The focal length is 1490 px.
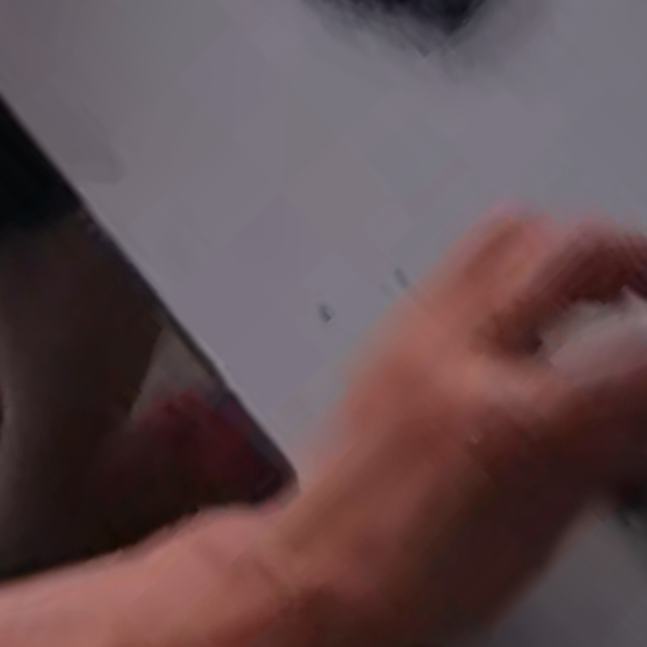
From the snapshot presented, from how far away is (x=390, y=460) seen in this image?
1.206ft

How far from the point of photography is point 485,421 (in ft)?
1.189

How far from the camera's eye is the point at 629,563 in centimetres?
42.2

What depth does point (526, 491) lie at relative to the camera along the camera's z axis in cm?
36.8

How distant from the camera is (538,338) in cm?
36.1

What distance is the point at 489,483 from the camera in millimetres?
366

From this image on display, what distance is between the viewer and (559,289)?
361mm

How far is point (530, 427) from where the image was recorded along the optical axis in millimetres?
362
